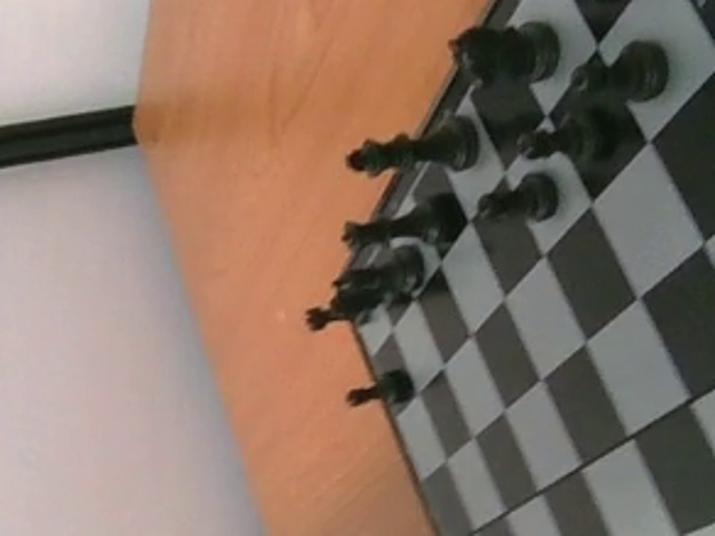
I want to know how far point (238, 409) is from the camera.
77.2 cm.
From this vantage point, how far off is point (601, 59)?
It's roughly 26.8 cm from the lens.
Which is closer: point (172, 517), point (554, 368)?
Should be point (554, 368).
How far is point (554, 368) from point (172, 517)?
Roughly 57.5 cm.
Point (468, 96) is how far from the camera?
I'd estimate 33.4 cm.
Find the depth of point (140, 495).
81.3 cm.
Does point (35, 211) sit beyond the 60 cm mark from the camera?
yep
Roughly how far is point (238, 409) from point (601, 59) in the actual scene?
About 55.8 cm.
